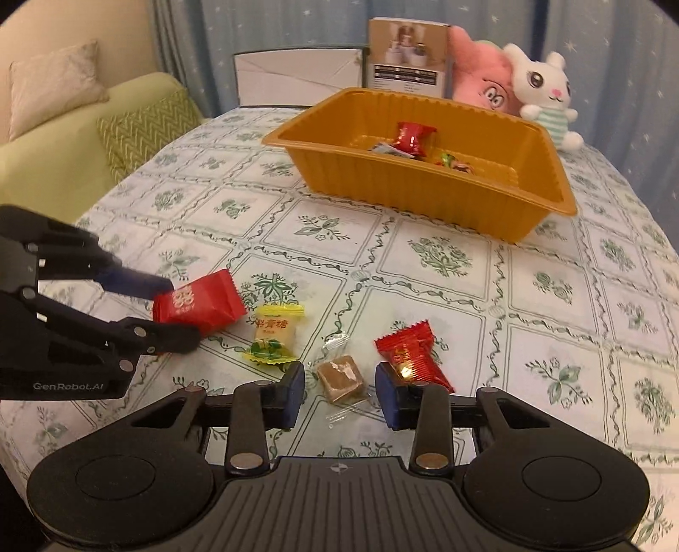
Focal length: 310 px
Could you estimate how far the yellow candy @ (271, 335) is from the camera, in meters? Around 0.179 m.
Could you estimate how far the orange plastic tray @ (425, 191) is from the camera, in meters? Around 0.241 m.
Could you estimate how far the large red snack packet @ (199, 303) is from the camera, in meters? Around 0.176 m.
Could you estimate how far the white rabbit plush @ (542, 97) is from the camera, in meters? Around 0.345 m.
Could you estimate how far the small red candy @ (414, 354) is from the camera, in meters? Around 0.166 m.
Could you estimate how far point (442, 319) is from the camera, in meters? Around 0.196 m.
